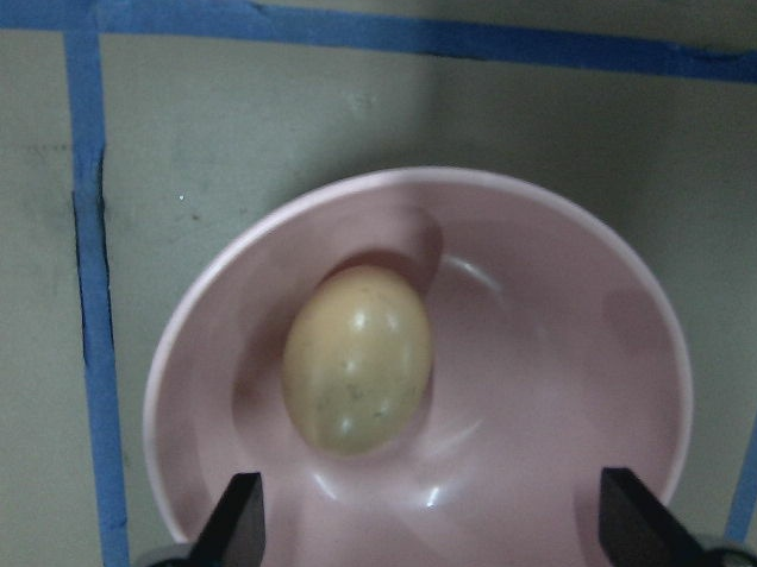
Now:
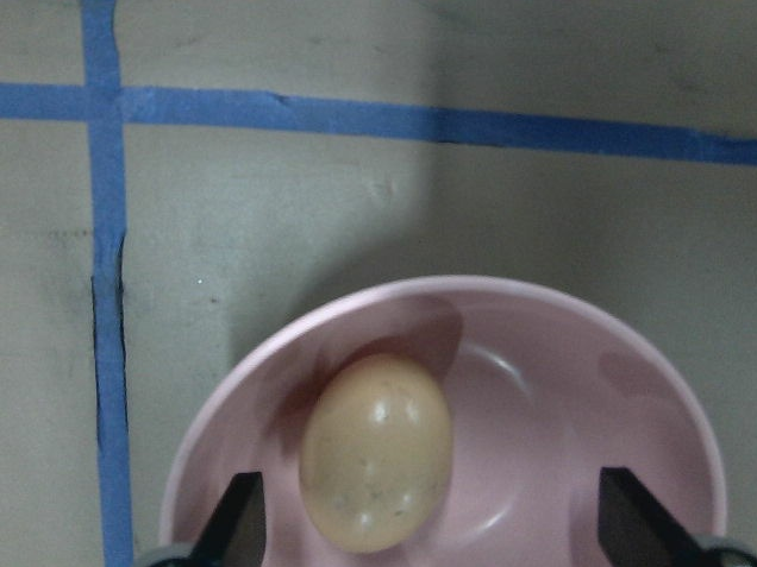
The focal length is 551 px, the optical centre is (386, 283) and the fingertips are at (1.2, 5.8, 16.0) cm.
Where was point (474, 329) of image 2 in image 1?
[456, 243]
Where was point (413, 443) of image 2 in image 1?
[393, 347]
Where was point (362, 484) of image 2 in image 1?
[343, 386]
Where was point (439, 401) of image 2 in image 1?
[419, 308]
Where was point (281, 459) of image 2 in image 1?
[265, 372]
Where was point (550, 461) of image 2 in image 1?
[528, 376]
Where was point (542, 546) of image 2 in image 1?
[519, 459]
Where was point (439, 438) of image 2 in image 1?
[418, 343]
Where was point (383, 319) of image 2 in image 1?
[363, 225]
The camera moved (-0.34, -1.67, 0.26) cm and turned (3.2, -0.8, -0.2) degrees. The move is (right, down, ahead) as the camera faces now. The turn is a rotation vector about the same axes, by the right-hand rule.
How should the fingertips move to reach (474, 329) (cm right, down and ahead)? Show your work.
In image 1: (456, 243)
Lens distortion: small
Corrected for the turn = (456, 243) rotated by (-3.2, 0.8, 0.2) degrees = (464, 274)
Shift in y = 274 - 329 = -55 px
Pixels from centre = 274 - 283 = -9 px
Depth = (focal length * move down - pixels from centre * move ahead) / shift = (551 * (-1.67) - (-9) * 0.26) / (-55) = (-920.17 - (-2.34)) / (-55) = -917.83 / (-55) = 16.7 cm
Right of the camera = (x - centre x) * depth / focal length = (474 - 386) * 16.7 / 551 = 2.7 cm
Down from the camera = (y - centre y) * depth / focal length = (329 - 283) * 16.7 / 551 = 1.4 cm
Offset = (right, down, depth) - fingertips = (2.7, 1.4, 16.7) - (1.2, 5.8, 16.0) = (1.5, -4.4, 0.7) cm
Is that point where the fingertips would close? no
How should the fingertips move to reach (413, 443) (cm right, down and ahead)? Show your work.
In image 1: (393, 347)
Lens distortion: small
Corrected for the turn = (393, 347) rotated by (-3.2, 0.8, 0.2) degrees = (401, 378)
Shift in y = 378 - 443 = -65 px
Pixels from centre = 378 - 283 = 95 px
Depth = (focal length * move down - pixels from centre * move ahead) / shift = (551 * (-1.67) - 95 * 0.26) / (-65) = (-920.17 - 24.7) / (-65) = -944.87 / (-65) = 14.5 cm
Right of the camera = (x - centre x) * depth / focal length = (413 - 386) * 14.5 / 551 = 0.7 cm
Down from the camera = (y - centre y) * depth / focal length = (443 - 283) * 14.5 / 551 = 4.2 cm
Offset = (right, down, depth) - fingertips = (0.7, 4.2, 14.5) - (1.2, 5.8, 16.0) = (-0.5, -1.6, -1.5) cm
Is that point where the fingertips would close? maybe
